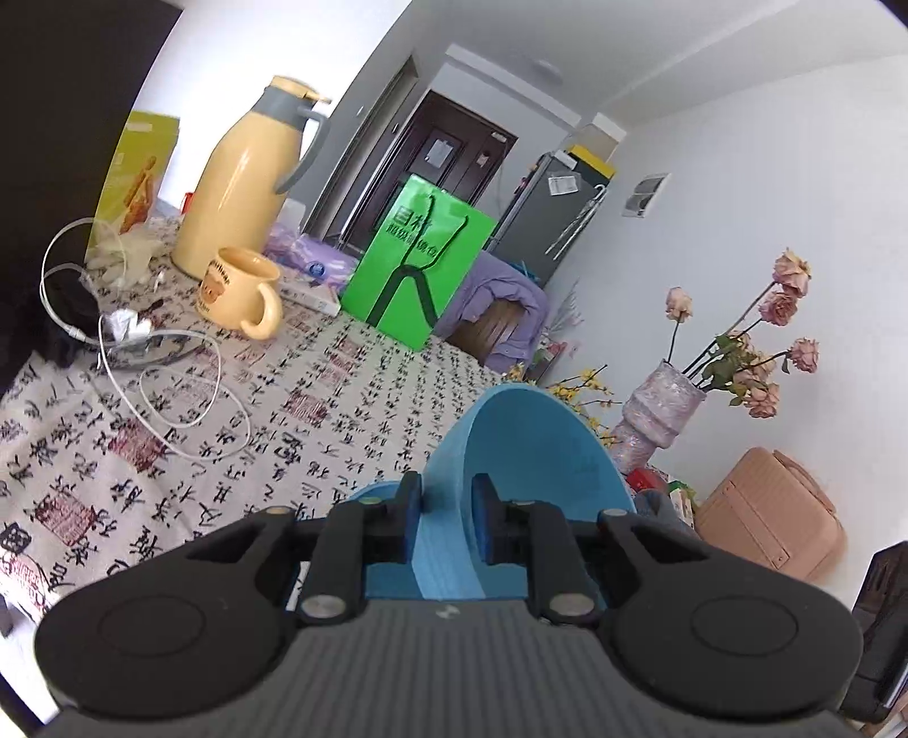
**Which direction of camera yaw, left or right, would take the tan case at column 767, row 514 farther from the middle of the image?**
Left.

**Would cropping away the right half of this picture keep the part of the tan case at column 767, row 514 in view?**
No.

